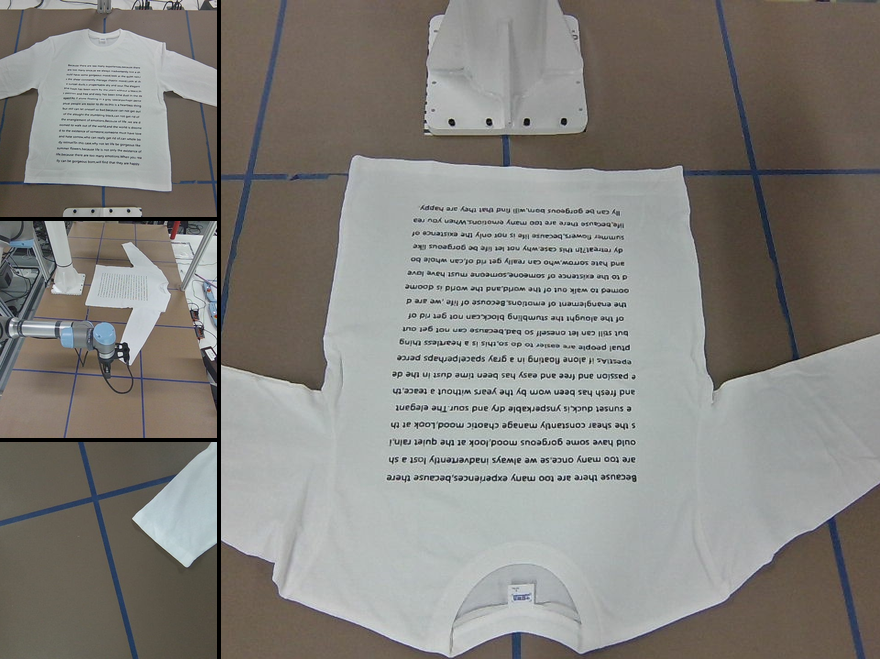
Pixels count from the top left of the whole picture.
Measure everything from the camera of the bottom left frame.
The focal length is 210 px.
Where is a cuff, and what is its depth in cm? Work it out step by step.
Position in the image: (165, 538)
Endpoints: (135, 515), (192, 562)
Size in the image = √((192 - 135)² + (562 - 515)²) = 74 px
Real size ≈ 12.8 cm
Depth = focal length × real size / size in the image = 210 × 12.8 / 74 = 36.3 cm
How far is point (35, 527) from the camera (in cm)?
38.4
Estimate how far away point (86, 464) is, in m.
0.38
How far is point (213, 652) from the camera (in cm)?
36.5
